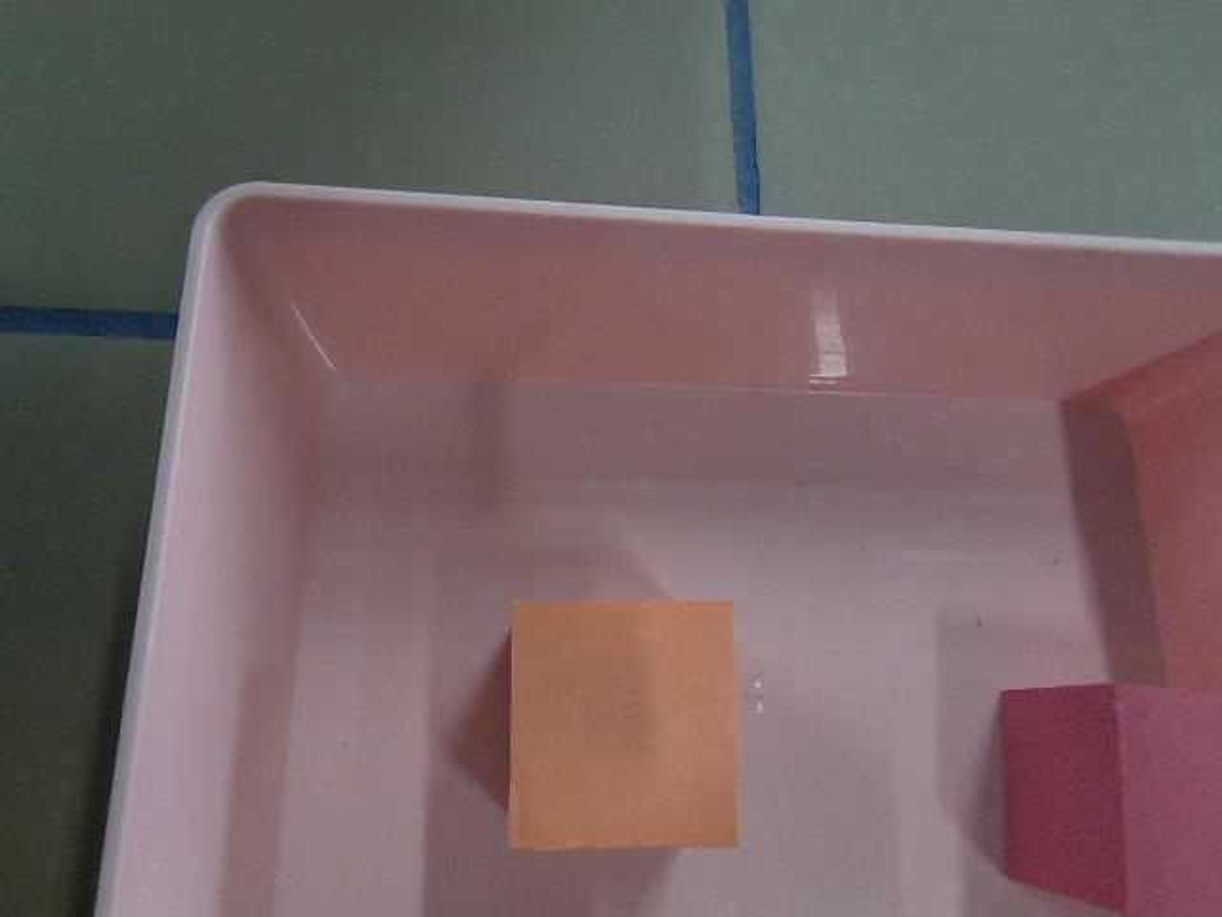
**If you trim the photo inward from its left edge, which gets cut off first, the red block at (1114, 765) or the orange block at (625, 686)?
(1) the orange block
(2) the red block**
1

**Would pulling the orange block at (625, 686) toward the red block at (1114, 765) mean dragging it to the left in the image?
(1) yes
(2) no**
2

